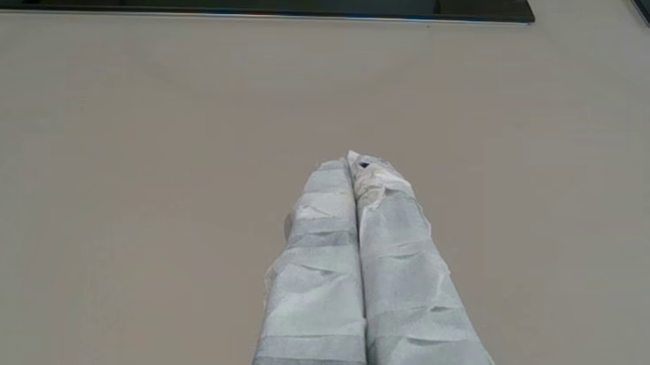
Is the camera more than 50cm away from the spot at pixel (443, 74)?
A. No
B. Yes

A.

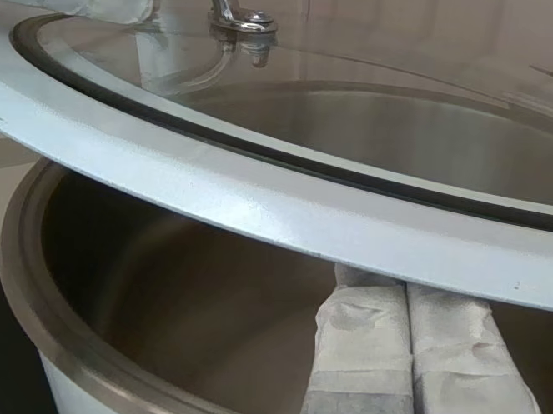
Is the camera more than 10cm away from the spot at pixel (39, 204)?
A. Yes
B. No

A.

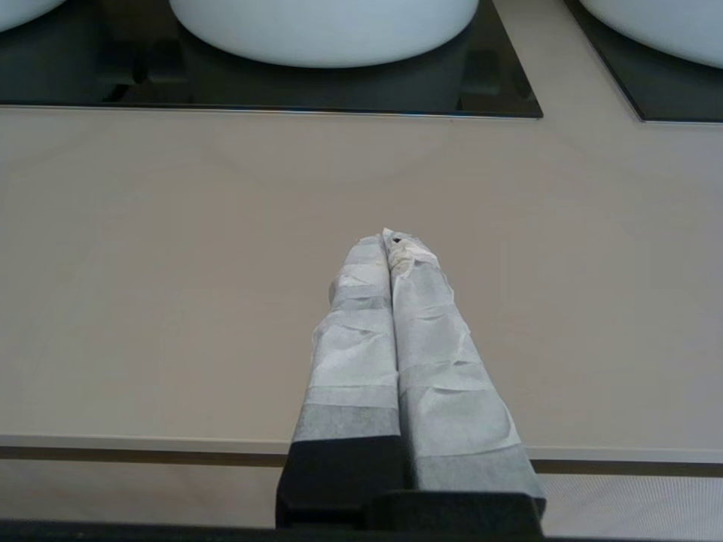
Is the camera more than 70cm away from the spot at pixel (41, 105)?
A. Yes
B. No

B.

